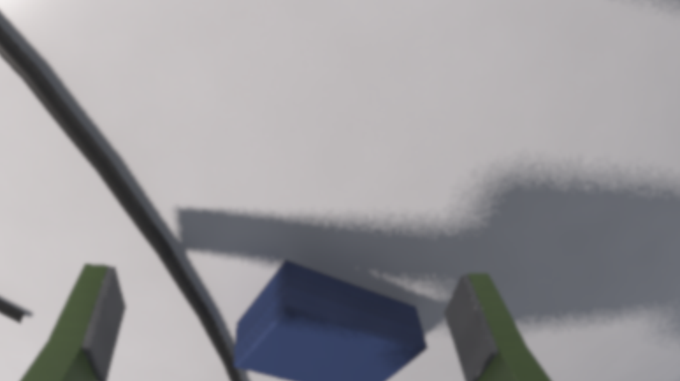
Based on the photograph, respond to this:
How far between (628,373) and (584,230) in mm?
168

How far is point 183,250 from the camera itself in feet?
0.43

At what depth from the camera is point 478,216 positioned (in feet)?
0.46

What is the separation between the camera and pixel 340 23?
98 mm

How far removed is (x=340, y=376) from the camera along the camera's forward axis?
14.7 cm

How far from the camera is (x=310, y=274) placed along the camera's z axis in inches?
5.45

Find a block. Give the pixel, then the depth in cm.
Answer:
[327,332], 13.1 cm

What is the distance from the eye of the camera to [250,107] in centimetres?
10.7

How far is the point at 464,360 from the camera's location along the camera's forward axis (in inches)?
4.19

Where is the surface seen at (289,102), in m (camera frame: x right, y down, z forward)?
(-0.012, -0.021, 0.108)

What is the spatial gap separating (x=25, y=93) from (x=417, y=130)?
103 mm

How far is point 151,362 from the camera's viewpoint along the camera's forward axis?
16.5 centimetres

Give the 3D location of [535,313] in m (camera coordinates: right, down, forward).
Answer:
(0.084, 0.050, 0.176)
